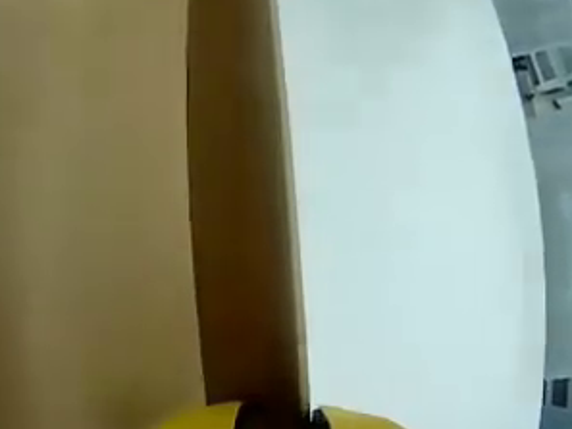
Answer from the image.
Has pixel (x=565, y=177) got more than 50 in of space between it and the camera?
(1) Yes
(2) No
2
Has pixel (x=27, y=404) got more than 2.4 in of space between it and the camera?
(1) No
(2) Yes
2
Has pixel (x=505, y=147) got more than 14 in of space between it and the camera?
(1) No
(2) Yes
2
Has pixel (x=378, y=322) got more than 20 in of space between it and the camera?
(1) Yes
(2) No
2
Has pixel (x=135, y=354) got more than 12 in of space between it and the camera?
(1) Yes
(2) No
2
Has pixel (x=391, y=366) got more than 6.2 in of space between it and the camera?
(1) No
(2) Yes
2
